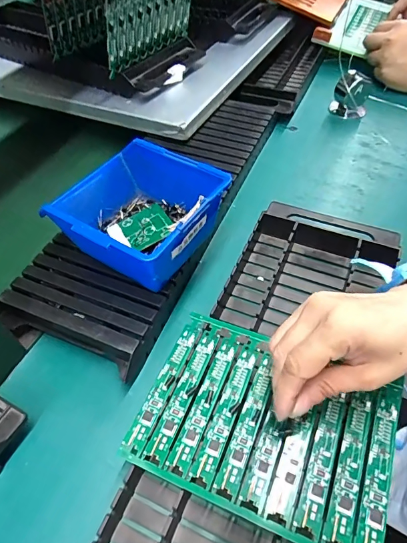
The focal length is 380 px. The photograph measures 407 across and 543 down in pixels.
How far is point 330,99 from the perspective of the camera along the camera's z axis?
0.580 m

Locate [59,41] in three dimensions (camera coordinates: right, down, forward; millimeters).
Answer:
(-193, -307, 510)

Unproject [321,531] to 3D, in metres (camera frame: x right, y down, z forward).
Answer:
(0.067, 0.148, 0.218)

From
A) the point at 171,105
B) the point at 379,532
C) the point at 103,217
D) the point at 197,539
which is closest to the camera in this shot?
the point at 379,532

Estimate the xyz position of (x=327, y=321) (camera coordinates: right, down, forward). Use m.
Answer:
(0.071, 0.029, 0.217)

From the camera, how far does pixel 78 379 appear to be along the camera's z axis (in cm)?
32.0

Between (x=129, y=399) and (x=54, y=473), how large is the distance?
0.074 m

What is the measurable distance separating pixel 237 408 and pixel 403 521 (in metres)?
0.232

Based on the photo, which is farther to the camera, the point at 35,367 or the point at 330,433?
the point at 35,367

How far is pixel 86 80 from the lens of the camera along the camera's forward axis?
52.4 cm

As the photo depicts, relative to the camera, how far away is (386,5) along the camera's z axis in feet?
2.512

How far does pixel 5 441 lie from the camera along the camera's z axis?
272mm

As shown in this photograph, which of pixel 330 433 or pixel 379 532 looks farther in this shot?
pixel 330 433

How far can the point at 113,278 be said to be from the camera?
34.3cm

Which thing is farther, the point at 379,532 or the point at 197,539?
the point at 197,539

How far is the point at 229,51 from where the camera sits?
612 mm

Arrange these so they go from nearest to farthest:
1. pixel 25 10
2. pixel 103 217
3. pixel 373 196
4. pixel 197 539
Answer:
1. pixel 197 539
2. pixel 103 217
3. pixel 373 196
4. pixel 25 10

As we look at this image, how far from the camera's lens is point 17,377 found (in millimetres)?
327

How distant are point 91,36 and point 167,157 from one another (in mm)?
327

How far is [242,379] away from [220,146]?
0.303m

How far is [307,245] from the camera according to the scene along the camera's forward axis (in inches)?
15.89

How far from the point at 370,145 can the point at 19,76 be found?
1.706 ft

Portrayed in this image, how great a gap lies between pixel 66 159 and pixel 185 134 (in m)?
0.216
